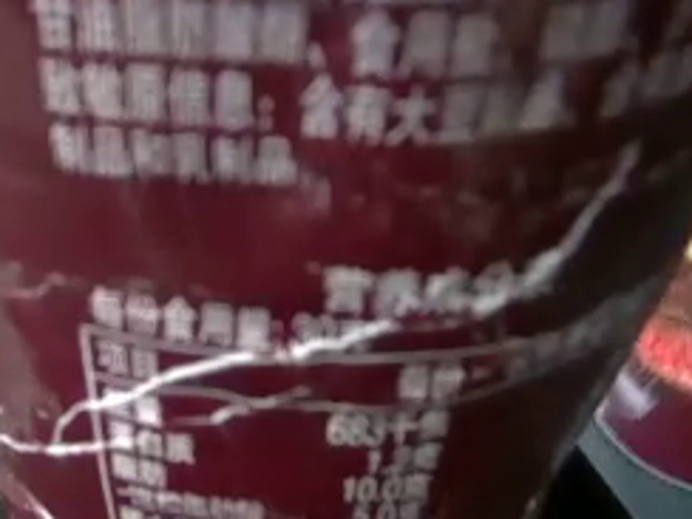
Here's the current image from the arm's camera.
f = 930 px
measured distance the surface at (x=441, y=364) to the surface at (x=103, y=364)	0.02 m
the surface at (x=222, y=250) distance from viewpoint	0.04 m
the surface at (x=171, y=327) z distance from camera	0.05 m
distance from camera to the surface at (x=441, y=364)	0.05 m
